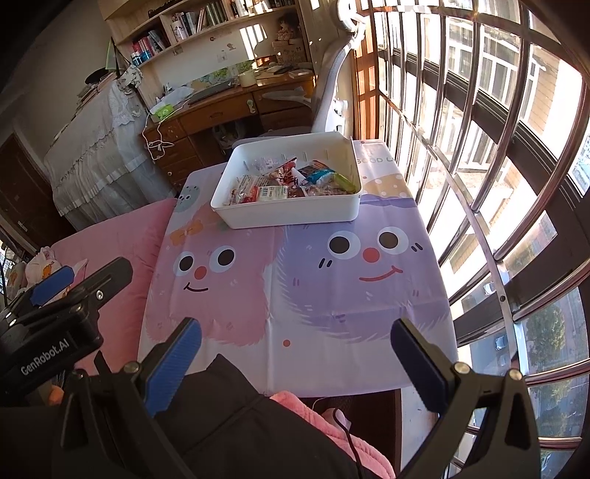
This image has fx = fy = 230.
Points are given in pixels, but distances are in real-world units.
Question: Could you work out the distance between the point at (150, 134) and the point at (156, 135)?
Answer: 2.1 in

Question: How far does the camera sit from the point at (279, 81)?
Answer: 37.4 in

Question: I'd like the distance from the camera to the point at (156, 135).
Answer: 44.2 in

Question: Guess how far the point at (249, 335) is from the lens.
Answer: 15.2 in

